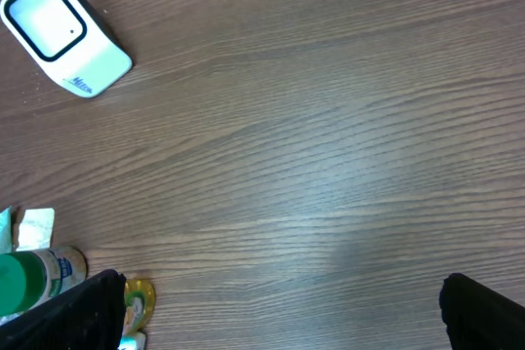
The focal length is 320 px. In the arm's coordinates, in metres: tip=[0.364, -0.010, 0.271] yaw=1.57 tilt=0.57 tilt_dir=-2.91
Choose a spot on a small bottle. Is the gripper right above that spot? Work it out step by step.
Small bottle: pixel (25, 276)
Where the gripper would land: (326, 231)
Gap right in the picture ≈ -0.318 m
Gap up in the picture ≈ -0.047 m
Picture right, in the arm's axes = (cos(yaw), sin(yaw)) = (cos(1.57), sin(1.57)) = (0.001, 1.000)
Picture up, in the arm's axes = (-sin(yaw), cos(yaw)) = (-1.000, 0.001)
Move = gap right * picture right + gap up * picture up = -0.318 * (0.001, 1.000) + (-0.047) * (-1.000, 0.001) = (0.047, -0.318) m
New position = tip + move = (0.364, -0.010) + (0.047, -0.318) = (0.411, -0.328) m
Distance to move = sqrt(0.047^2 + (-0.318)^2) = 0.321 m
Lined up (within 0.02 m)? 0.321 >= 0.02, so no
